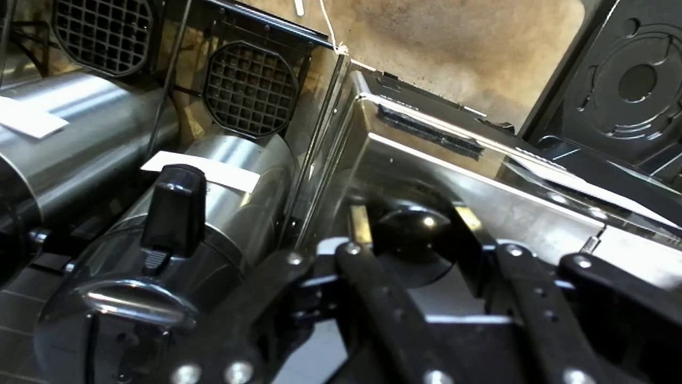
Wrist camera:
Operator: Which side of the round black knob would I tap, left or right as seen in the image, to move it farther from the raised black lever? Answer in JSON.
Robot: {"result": "left"}
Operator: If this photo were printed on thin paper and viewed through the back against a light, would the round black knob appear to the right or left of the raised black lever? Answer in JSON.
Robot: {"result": "left"}
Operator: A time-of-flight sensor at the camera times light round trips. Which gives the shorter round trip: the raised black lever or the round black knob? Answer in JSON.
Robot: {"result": "the round black knob"}
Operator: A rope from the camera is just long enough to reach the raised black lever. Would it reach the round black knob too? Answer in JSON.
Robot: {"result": "yes"}
